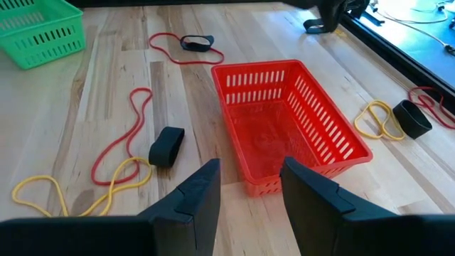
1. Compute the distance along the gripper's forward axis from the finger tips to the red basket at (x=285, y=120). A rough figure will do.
It's 180 mm.
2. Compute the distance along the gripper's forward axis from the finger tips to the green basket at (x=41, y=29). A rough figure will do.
It's 236 mm.
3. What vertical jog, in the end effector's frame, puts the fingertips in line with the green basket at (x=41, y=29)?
Shift 73 mm up.
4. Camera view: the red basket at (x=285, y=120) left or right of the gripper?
Right, that's it.
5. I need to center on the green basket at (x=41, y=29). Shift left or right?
Left, judging by the image.
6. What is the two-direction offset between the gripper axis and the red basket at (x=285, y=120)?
The gripper should go 56 mm right and 36 mm down.
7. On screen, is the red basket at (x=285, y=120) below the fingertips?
No.
